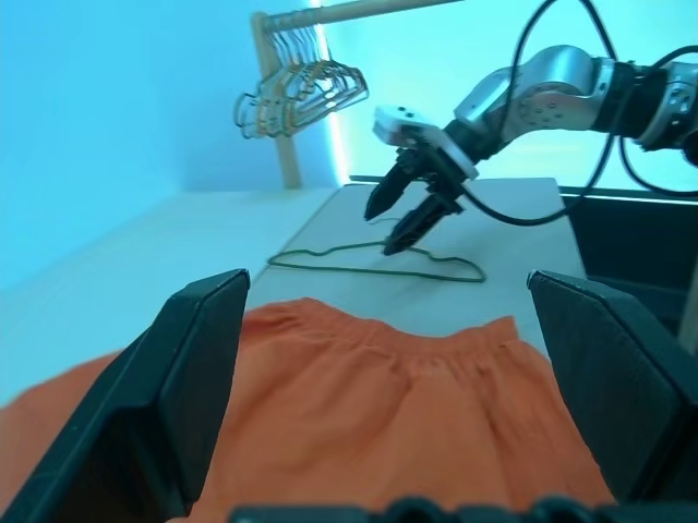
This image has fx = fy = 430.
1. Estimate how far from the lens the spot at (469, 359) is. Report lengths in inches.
13.4 inches
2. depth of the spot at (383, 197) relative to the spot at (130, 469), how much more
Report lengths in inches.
15.2 inches
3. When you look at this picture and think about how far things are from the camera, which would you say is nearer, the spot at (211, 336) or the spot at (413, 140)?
the spot at (211, 336)
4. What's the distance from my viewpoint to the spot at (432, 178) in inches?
15.7 inches
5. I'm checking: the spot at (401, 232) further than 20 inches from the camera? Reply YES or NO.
NO
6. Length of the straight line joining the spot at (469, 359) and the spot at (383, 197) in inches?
7.5 inches
